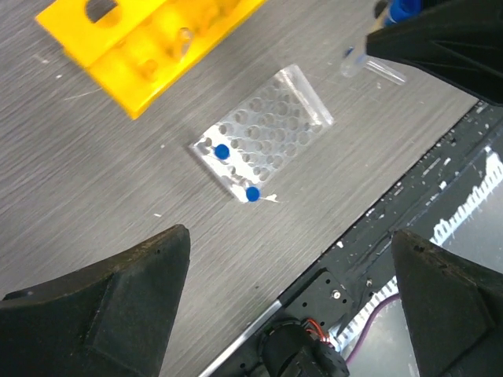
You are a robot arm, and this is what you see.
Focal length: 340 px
The yellow tube rack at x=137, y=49 sits on which side of the fingers, left or right?
1. left 2. right
Answer: 1
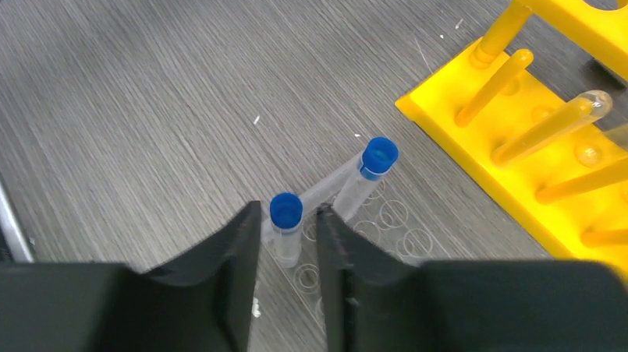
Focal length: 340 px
The yellow tube rack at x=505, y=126 sits on which side of the fingers, left or right?
1. left 2. right
Answer: 2
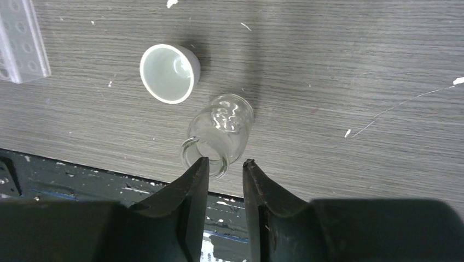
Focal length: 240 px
The small white dish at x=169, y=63 sits on which side of the fingers, left or right?
1. left 2. right
Answer: 1
